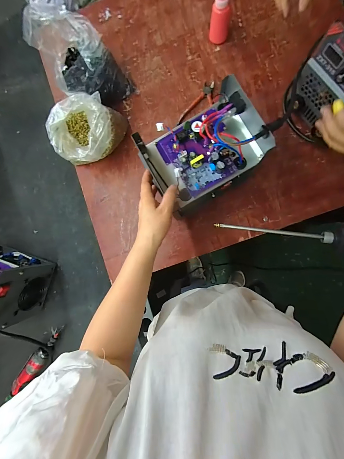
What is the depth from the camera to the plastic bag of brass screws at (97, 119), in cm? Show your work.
Edges: (56, 103), (110, 153)
Actual size parallel to the image plane: about 18.3 cm
Size in the image = sqrt((110 - 56)^2 + (153 - 103)^2) = 74 px
Focal length: about 210 px
Depth = focal length * actual size / size in the image = 210 * 18.3 / 74 = 51.9 cm
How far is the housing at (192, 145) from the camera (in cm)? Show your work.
Edges: (151, 175), (257, 111)
Actual size parallel to the image plane: about 23.4 cm
Size in the image = sqrt((257 - 151)^2 + (175 - 111)^2) = 124 px
Depth = focal length * actual size / size in the image = 210 * 23.4 / 124 = 39.6 cm
